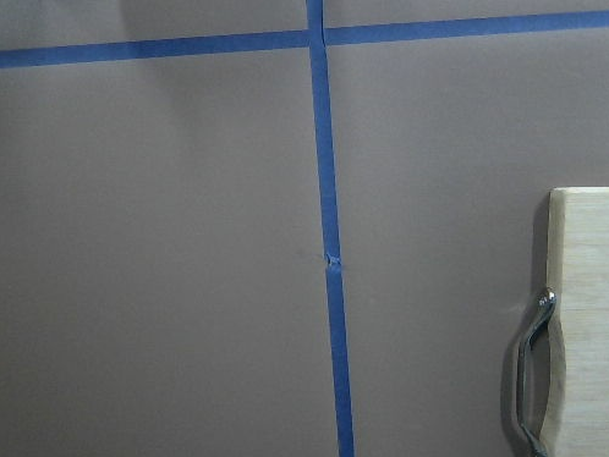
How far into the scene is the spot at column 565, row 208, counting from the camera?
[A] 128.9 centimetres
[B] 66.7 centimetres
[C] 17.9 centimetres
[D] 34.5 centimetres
[D]
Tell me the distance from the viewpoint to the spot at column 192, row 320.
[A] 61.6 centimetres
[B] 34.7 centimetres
[B]
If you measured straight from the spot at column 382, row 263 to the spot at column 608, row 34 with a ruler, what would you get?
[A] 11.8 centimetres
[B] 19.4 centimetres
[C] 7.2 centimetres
[B]
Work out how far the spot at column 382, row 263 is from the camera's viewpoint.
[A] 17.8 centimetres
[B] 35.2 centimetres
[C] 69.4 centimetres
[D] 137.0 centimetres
[B]
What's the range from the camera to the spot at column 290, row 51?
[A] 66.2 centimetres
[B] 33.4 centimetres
[B]
